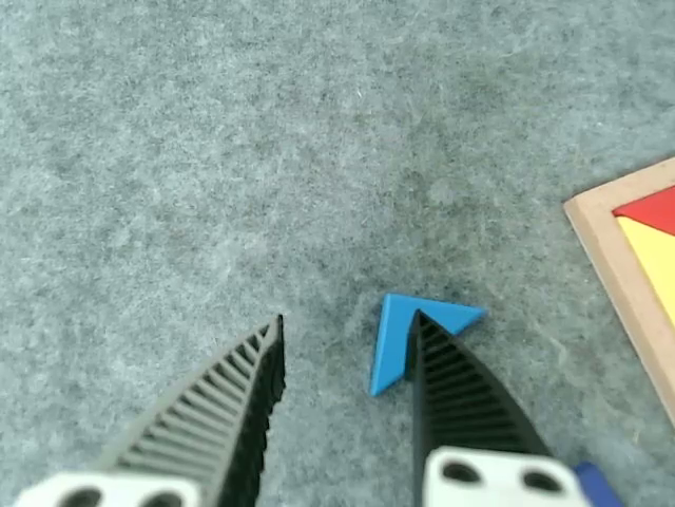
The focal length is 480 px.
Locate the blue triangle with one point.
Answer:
(400,350)

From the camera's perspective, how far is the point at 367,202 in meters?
0.18

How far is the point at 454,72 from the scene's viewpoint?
0.19 meters

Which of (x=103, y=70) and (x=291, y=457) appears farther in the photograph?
(x=103, y=70)

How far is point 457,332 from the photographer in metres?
0.16

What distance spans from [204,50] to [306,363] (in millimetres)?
132

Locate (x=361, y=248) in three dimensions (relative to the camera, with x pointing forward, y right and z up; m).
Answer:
(0.174, 0.010, 0.002)

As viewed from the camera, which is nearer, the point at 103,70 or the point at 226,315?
the point at 226,315

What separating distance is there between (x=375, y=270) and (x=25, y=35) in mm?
177

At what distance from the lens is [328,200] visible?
7.02 inches

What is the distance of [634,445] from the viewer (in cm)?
15.7

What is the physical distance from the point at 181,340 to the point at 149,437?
3.46 inches

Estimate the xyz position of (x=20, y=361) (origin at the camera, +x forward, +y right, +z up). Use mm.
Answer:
(171, -112, -38)

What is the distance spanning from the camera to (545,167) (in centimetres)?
17.8

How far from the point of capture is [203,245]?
6.95 inches

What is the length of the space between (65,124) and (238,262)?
0.299ft

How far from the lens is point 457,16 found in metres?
0.19
